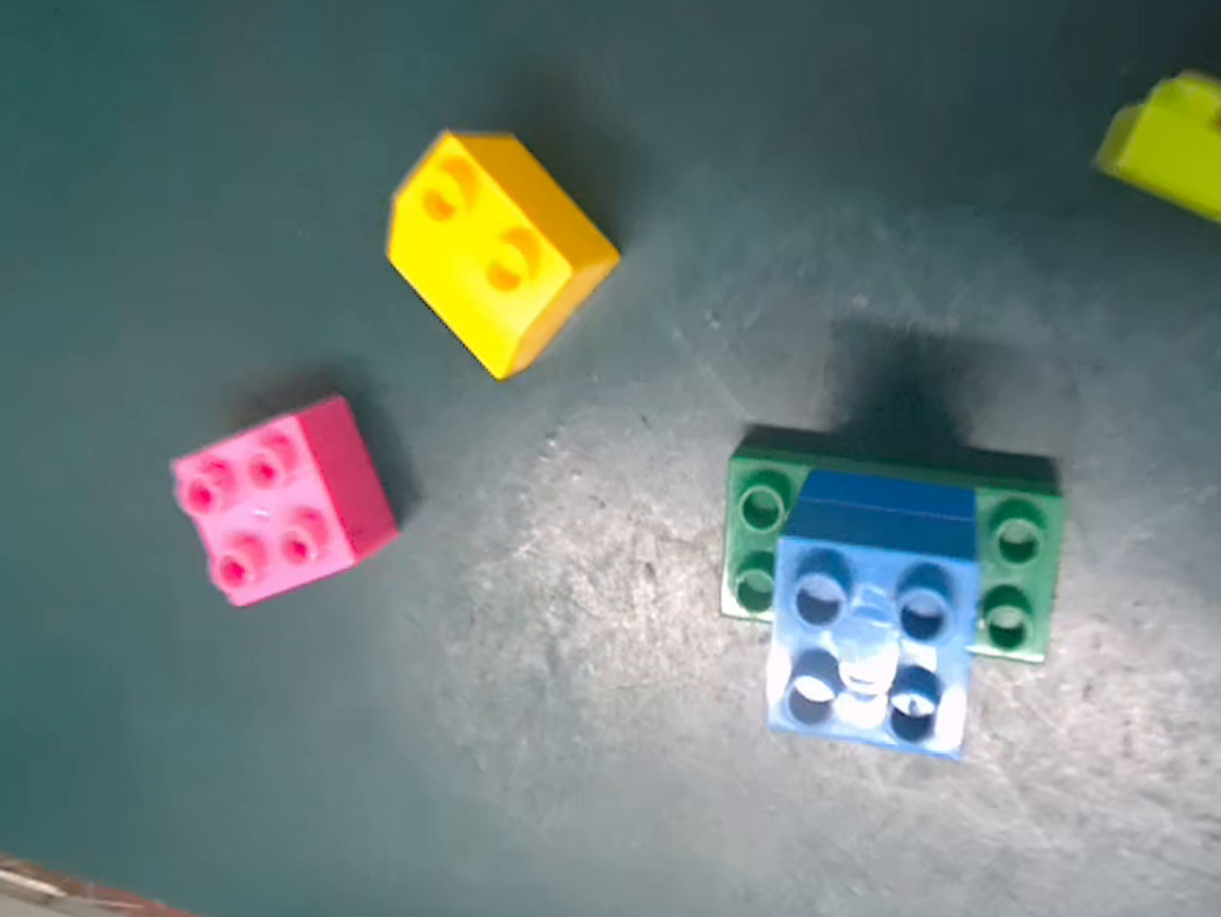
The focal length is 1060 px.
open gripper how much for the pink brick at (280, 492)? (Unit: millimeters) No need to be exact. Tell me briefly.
The pink brick at (280, 492) is approximately 38 millimetres in width.
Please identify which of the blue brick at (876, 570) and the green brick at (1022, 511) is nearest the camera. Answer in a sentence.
Between the blue brick at (876, 570) and the green brick at (1022, 511), the one more in the foreground is the blue brick.
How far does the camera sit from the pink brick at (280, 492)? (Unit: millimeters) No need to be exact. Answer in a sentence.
Looking through the camera, the pink brick at (280, 492) is about 222 millimetres away.
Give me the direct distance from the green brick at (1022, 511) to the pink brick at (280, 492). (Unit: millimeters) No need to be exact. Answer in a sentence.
In the real scene, the green brick at (1022, 511) and the pink brick at (280, 492) are separated by 150 millimetres, point to point.
